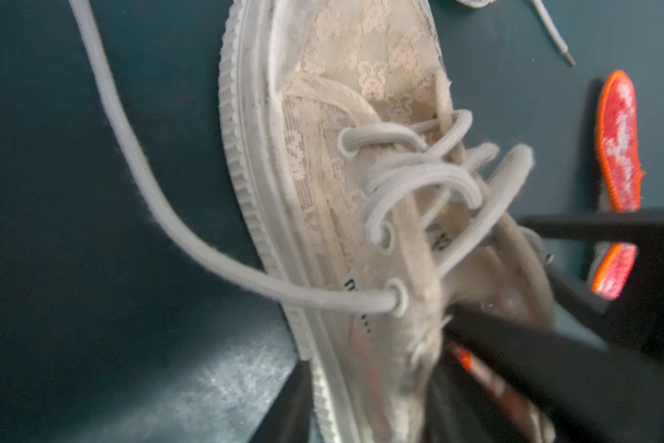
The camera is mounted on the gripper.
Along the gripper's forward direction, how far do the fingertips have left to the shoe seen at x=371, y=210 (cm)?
1.5

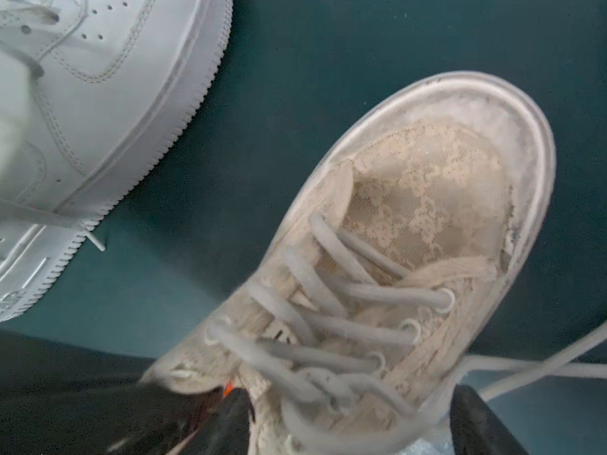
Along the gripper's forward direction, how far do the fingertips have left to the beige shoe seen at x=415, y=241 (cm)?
6.1

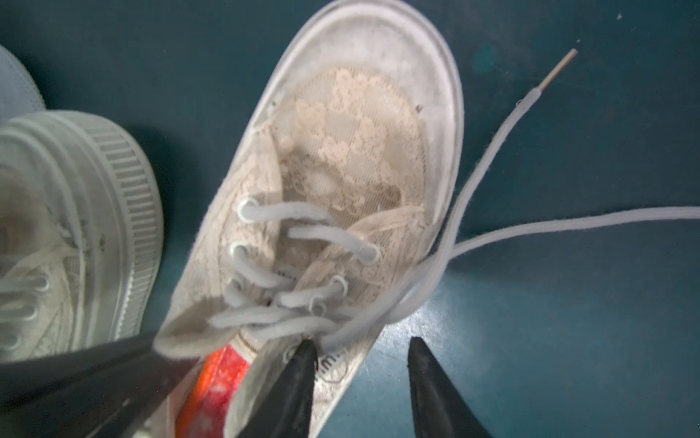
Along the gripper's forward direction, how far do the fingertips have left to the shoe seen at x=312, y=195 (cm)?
4.3

